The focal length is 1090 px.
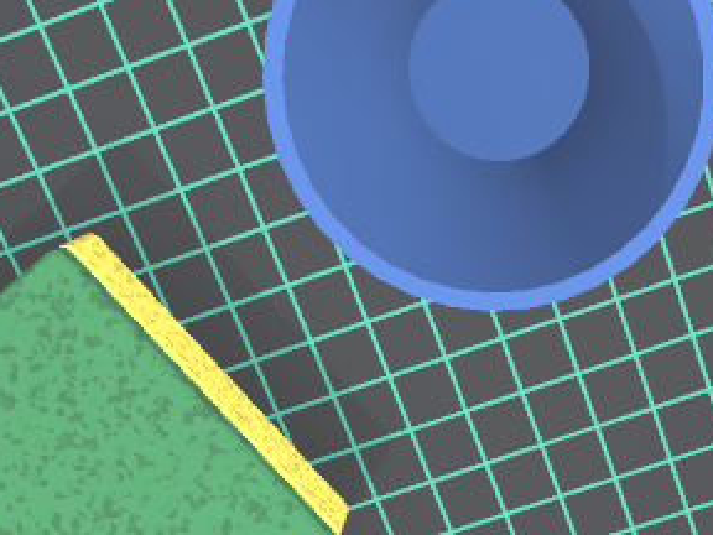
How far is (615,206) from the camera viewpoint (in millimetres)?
189

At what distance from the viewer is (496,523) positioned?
291 mm

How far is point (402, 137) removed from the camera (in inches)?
9.45

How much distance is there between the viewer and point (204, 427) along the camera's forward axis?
0.269 meters

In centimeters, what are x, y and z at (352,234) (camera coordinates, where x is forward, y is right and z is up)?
(17.7, 0.0, 0.5)

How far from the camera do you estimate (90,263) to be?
27.3 centimetres

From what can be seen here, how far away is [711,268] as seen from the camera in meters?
0.269

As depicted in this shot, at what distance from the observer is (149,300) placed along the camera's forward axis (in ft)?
0.933

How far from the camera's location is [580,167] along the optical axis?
22.8cm

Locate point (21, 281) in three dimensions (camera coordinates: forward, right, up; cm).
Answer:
(26.7, -7.6, -0.4)
